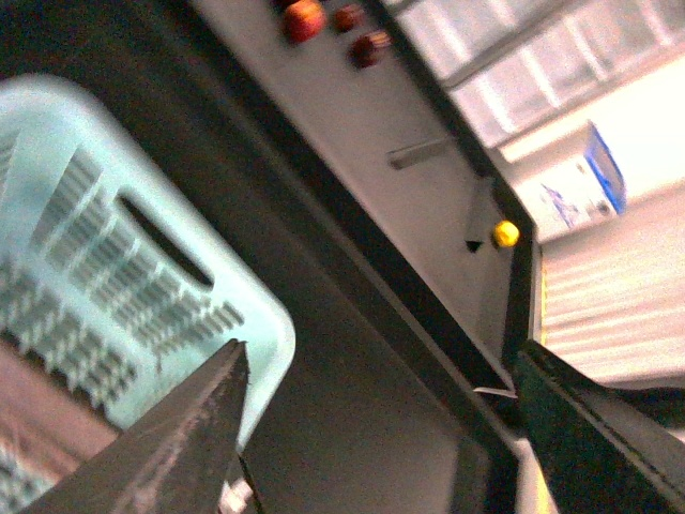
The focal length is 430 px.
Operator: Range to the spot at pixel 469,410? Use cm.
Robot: 80.9 cm
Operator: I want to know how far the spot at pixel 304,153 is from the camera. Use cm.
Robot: 71.7 cm
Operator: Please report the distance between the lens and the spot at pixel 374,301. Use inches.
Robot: 28.4 in
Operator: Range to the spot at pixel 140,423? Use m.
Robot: 0.069 m
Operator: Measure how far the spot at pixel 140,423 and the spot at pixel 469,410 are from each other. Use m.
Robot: 0.829 m
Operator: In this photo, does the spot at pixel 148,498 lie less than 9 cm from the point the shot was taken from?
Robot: yes
